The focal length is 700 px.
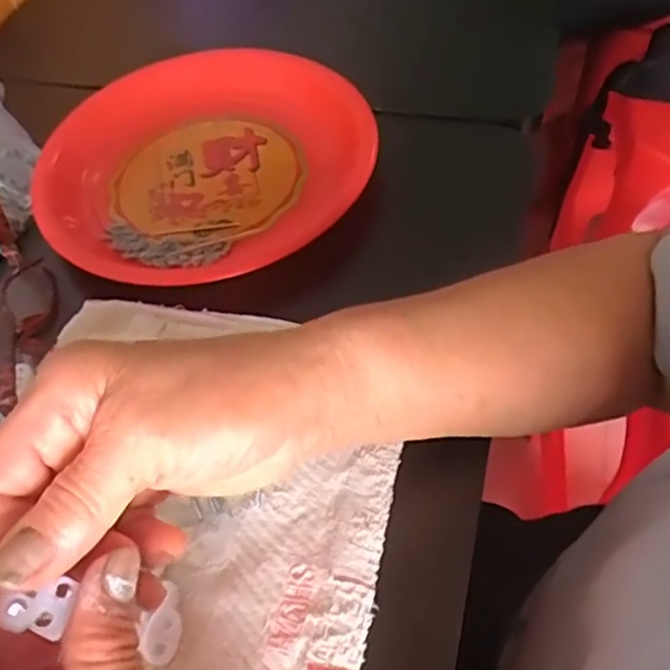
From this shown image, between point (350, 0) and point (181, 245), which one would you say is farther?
point (350, 0)

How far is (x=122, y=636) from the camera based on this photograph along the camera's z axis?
211mm

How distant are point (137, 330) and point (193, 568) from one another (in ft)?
0.481

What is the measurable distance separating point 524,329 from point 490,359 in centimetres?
2.2

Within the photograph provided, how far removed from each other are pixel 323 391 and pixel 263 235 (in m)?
0.216

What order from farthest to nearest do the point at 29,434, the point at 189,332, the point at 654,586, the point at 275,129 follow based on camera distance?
the point at 275,129
the point at 189,332
the point at 654,586
the point at 29,434

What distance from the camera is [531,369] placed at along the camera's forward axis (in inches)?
12.12

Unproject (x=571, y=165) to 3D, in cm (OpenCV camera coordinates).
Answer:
(39.6, -28.4, 116.8)

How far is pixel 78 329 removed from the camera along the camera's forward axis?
1.344ft

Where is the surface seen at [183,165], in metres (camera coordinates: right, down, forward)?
(-0.108, -0.121, 0.497)

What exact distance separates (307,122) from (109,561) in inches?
14.27

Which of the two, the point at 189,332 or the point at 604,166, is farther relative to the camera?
the point at 604,166

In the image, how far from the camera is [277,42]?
96.6 centimetres

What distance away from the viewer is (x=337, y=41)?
95.5 cm

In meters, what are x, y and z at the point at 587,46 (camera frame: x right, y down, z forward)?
(0.425, -0.486, 1.176)

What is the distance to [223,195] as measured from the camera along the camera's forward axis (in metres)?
0.474

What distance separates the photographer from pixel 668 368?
1.085ft

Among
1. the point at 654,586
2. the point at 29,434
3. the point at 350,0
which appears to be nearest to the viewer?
the point at 29,434

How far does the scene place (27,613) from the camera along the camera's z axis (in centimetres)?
21.4

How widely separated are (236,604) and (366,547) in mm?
63

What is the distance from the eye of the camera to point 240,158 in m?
0.495

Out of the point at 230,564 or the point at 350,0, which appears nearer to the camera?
the point at 230,564

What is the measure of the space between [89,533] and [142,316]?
0.209 meters
